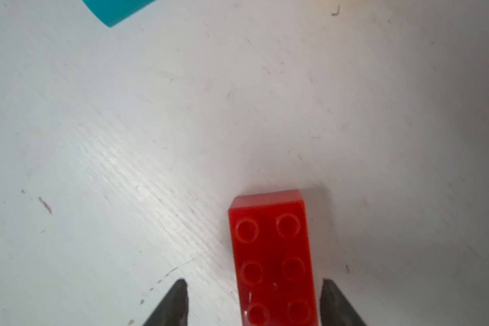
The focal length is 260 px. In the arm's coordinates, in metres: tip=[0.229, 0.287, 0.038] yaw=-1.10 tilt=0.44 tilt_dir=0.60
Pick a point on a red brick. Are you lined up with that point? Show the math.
Red brick: pixel (274, 277)
Spot straight below the gripper: (251, 287)
Gap right in the image ≈ 0.009 m
Gap up in the image ≈ 0.003 m
Image right, in the arm's axes = (cos(yaw), sin(yaw)) = (cos(-1.10), sin(-1.10)) = (0.454, -0.891)
Image up, in the arm's axes = (-sin(yaw), cos(yaw)) = (0.891, 0.454)
Move = gap right * image right + gap up * image up = 0.009 * (0.454, -0.891) + 0.003 * (0.891, 0.454) = (0.007, -0.007) m
Goal = tip + move = (0.229, 0.287) + (0.007, -0.007) = (0.236, 0.280) m
Distance to move = sqrt(0.007^2 + (-0.007)^2) = 0.010 m
Lined up (within 0.02 m)? 0.010 < 0.02, so yes
